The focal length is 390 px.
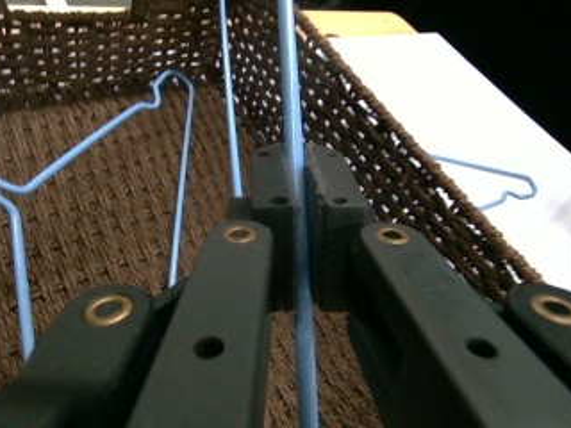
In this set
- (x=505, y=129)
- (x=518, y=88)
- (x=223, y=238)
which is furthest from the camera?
(x=518, y=88)

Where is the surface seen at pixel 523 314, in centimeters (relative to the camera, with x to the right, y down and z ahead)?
(3.9, 1.6, 6.4)

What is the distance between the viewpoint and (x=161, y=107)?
336 millimetres

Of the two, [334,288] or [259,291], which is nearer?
[259,291]

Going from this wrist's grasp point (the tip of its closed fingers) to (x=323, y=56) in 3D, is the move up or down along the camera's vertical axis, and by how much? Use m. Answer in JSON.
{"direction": "up", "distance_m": 0.105}

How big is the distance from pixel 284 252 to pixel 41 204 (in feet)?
0.73

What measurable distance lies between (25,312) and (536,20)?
1092mm

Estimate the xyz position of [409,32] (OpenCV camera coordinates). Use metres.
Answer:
(0.236, -0.347, 0.747)

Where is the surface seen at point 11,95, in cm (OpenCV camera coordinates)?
(-20.7, -9.0, 28.2)

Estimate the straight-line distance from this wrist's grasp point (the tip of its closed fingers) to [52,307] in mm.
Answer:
180

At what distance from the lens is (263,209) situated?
0.290 ft

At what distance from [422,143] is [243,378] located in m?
0.48

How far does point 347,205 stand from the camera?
0.285 ft

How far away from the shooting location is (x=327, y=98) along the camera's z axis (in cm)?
27.7

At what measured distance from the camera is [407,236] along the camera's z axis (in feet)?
0.27

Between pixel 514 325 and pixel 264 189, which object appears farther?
pixel 264 189

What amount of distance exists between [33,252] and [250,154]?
187 millimetres

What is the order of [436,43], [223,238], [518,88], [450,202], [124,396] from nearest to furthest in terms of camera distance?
[124,396] → [223,238] → [450,202] → [436,43] → [518,88]

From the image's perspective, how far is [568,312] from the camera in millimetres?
65

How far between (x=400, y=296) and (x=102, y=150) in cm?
28.0

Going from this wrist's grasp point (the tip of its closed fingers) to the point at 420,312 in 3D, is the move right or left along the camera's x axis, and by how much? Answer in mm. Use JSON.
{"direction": "right", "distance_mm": 20}

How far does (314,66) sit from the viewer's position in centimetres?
27.8

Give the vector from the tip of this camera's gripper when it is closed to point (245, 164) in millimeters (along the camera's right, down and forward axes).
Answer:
(-36, -38, 228)

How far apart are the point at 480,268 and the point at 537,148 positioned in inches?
18.96

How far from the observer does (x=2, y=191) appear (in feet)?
0.78

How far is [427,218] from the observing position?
240mm

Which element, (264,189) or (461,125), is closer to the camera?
(264,189)
